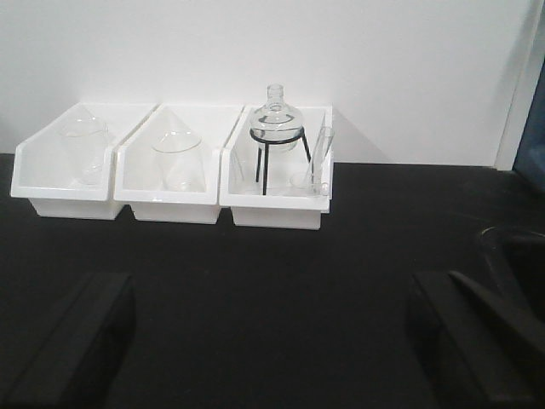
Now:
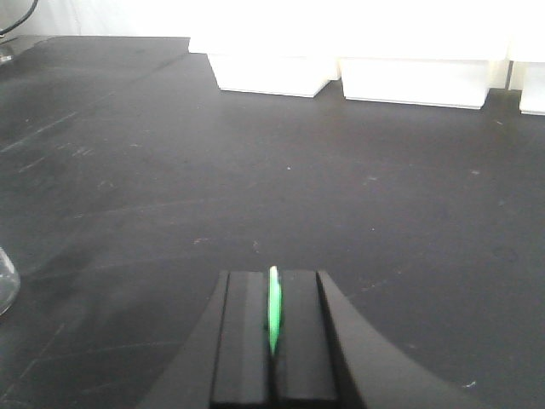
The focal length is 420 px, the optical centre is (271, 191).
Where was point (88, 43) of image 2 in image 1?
out of view
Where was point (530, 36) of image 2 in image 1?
[227, 191]
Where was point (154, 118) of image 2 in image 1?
out of view
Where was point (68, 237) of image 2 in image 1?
out of view
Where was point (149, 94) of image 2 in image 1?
out of view
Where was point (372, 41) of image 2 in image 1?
[145, 192]
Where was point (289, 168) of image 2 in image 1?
hidden
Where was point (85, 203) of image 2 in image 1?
out of view
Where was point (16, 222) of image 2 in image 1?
out of view
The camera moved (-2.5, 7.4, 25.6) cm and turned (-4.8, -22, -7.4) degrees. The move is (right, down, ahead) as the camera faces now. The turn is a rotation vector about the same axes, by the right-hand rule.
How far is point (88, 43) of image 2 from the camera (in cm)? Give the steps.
In image 1: out of view, so can't triangulate
Depth by eye ≈ 85.0 cm
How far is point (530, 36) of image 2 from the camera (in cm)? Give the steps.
In image 1: (227, 191)
Lens distortion: small
Corrected for the turn = (227, 191) rotated by (4.8, 22, 7.4) degrees = (394, 160)
Parallax in x = 394 − 530 = -136 px
Pixels from centre = 394 − 271 = 123 px
Depth = (focal length × move right − pixels from centre × move ahead) ÷ parallax = (420 × (-2.5) − 123 × 25.6) ÷ (-136) = (-1050 − 3148.8) ÷ (-136) = -4198.8 ÷ (-136) = 30.9 cm
